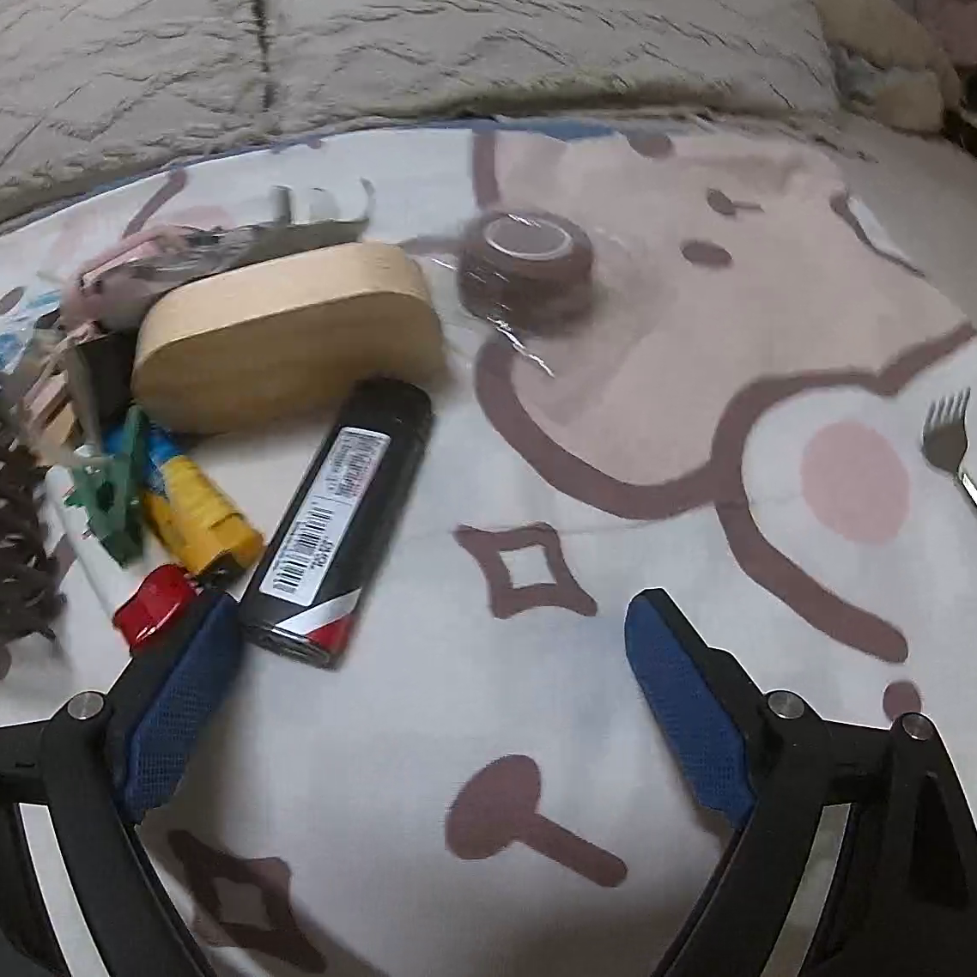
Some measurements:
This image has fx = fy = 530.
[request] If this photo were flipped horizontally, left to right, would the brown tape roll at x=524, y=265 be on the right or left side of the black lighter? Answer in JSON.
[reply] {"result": "left"}
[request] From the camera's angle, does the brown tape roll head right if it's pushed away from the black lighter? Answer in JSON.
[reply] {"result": "yes"}
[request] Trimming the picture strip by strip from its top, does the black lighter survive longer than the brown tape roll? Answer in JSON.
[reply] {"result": "yes"}
